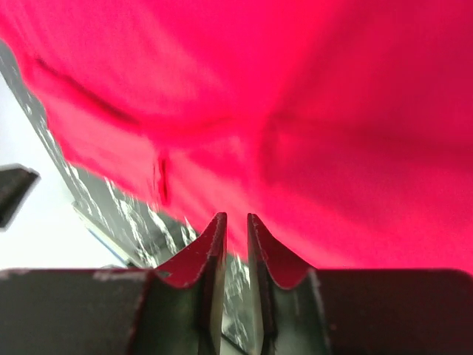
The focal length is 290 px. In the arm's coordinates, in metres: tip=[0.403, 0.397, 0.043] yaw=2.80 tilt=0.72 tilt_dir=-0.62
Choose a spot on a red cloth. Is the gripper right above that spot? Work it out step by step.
Red cloth: at (314, 116)
Where the gripper would land: (264, 193)
Gap right in the picture ~ 0.021 m
Gap up in the picture ~ 0.054 m
Picture right, in the arm's axes = (cos(yaw), sin(yaw)) = (cos(2.80), sin(2.80)) = (-0.942, 0.335)
Picture up, in the arm's axes = (-sin(yaw), cos(yaw)) = (-0.335, -0.942)
Move = gap right * picture right + gap up * picture up = 0.021 * (-0.942, 0.335) + 0.054 * (-0.335, -0.942) = (-0.038, -0.044) m
Target = tip + move = (0.403, 0.397) + (-0.038, -0.044) = (0.365, 0.353) m
Distance to move = sqrt((-0.038)**2 + (-0.044)**2) = 0.058 m
Lined up (within 0.02 m)? 0.058 >= 0.02, so no
